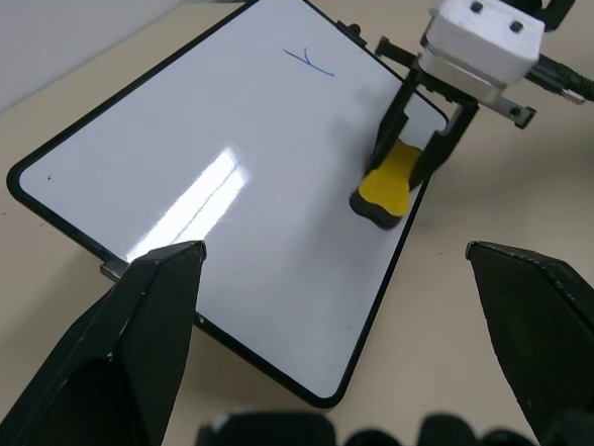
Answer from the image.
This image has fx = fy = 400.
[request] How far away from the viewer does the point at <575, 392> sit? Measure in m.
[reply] 0.064m
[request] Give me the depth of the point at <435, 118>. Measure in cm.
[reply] 35.1cm
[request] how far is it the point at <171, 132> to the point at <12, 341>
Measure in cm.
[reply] 20.2cm
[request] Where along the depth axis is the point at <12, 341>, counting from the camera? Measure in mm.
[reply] 293mm
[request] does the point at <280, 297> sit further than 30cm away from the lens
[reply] No
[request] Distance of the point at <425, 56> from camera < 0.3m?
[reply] Yes
